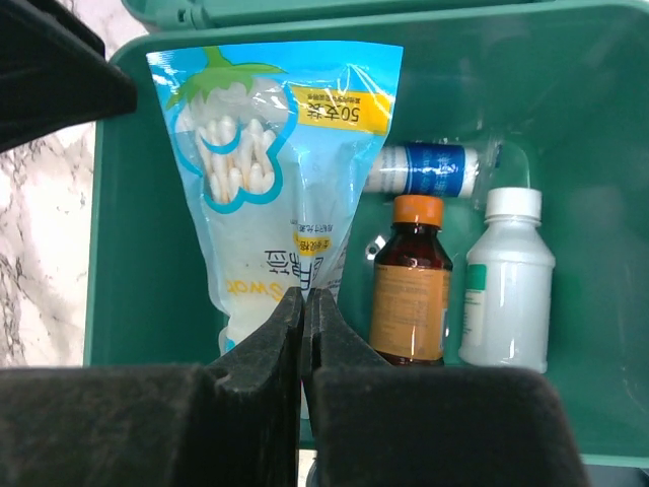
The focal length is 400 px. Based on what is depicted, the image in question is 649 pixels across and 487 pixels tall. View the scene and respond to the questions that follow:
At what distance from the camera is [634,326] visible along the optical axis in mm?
149

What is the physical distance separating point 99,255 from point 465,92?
0.18m

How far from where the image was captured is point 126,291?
0.546ft

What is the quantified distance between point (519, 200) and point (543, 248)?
0.03m

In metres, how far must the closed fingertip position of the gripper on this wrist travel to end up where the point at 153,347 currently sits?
0.09

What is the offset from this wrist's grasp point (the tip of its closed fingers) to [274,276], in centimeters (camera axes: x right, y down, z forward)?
(-1.3, -0.6, 0.4)

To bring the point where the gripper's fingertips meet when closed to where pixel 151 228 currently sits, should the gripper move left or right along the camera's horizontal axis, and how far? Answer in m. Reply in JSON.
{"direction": "left", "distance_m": 0.074}

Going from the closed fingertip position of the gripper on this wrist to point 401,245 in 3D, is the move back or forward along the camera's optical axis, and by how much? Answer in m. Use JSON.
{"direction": "forward", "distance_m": 0.072}

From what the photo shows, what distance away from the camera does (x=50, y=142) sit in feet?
0.98

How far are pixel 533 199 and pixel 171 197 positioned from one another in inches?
7.46

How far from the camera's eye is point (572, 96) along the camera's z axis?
18.3cm

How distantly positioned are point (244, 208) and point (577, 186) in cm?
16.2

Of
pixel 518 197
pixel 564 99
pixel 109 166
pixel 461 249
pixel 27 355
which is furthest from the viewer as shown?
pixel 27 355

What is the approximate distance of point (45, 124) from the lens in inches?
5.44

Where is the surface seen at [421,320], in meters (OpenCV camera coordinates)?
(0.050, 0.039, 0.210)

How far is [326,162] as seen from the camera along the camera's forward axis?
0.13 meters

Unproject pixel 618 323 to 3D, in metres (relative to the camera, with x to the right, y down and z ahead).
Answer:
(0.117, 0.031, 0.158)

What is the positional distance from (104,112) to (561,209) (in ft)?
0.72

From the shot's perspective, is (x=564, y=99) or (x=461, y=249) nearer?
(x=564, y=99)

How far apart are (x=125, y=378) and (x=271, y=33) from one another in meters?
0.15

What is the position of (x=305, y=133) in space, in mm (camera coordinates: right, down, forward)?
(-7, -36, 130)

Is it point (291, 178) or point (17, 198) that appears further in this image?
point (17, 198)

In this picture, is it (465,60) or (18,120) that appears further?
(465,60)

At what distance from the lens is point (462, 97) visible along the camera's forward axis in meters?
0.20

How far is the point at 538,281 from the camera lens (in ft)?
0.68

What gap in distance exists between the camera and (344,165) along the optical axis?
13.0 cm

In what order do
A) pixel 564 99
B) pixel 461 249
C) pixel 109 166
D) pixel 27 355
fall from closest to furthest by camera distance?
pixel 109 166
pixel 564 99
pixel 461 249
pixel 27 355
